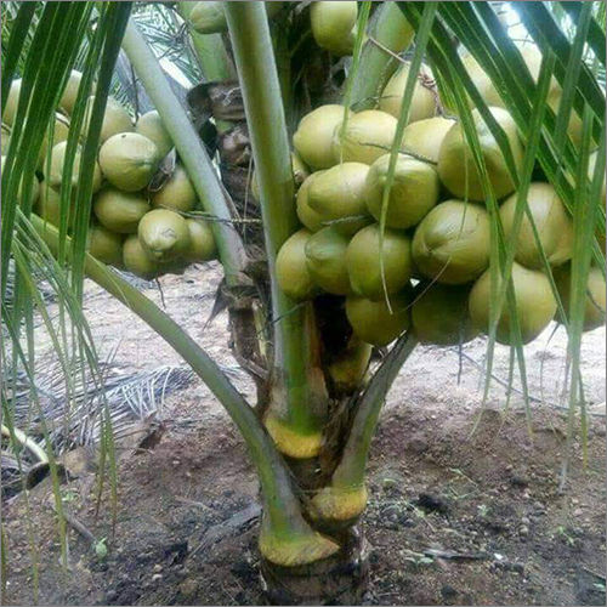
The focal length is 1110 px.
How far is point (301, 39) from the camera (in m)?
2.89
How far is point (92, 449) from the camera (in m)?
4.20
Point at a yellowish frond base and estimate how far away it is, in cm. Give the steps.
Position in the image: (296, 548)
Edge pixels: (260, 548), (339, 549)
Apparent size = √((339 − 260)² + (549 − 548)²) = 79 px
Real size ≈ 22.8 cm
Depth = focal length × real size ÷ apparent size = 1110 × 22.8 ÷ 79 = 320.4 cm
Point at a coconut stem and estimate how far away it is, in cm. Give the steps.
Position in the image: (222, 390)
Edge pixels: (33, 215), (327, 545)
Apparent size = √((327 − 33)² + (545 − 215)²) = 442 px
Real size ≈ 122.5 cm
Depth = focal length × real size ÷ apparent size = 1110 × 122.5 ÷ 442 = 307.6 cm
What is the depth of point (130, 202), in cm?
297.0
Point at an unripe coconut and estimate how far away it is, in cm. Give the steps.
Position in the image: (492, 155)
Edge pixels: (449, 191), (514, 122)
Apparent size = √((514 − 449)² + (191 − 122)²) = 95 px
Real size ≈ 19.2 cm
Depth = focal length × real size ÷ apparent size = 1110 × 19.2 ÷ 95 = 224.3 cm
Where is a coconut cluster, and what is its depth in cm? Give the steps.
Position in the image: (420, 223)
Edge pixels: (294, 148), (602, 318)
Apparent size = √((602 − 294)² + (318 − 148)²) = 352 px
Real size ≈ 75.7 cm
Depth = focal length × real size ÷ apparent size = 1110 × 75.7 ÷ 352 = 238.7 cm
